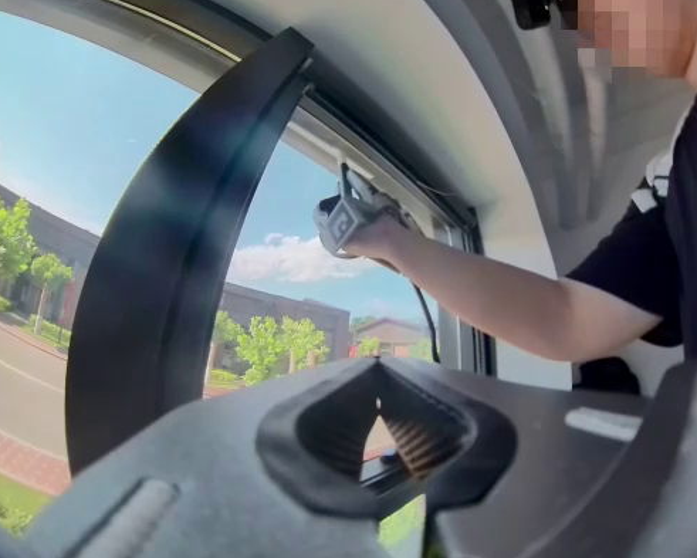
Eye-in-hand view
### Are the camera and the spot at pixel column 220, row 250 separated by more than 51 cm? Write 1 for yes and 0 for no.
0

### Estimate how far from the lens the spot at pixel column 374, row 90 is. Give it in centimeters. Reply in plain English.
The spot at pixel column 374, row 90 sits about 40.8 cm away.

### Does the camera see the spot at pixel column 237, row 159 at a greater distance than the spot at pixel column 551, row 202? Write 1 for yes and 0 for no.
0

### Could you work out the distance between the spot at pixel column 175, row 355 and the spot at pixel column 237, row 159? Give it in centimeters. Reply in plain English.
roughly 22.5 cm

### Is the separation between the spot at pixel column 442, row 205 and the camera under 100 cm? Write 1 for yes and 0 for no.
1

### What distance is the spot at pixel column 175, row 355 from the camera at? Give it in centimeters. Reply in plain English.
I'd estimate 17.8 cm.

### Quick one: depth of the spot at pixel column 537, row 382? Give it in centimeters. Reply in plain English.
Roughly 50.6 cm.

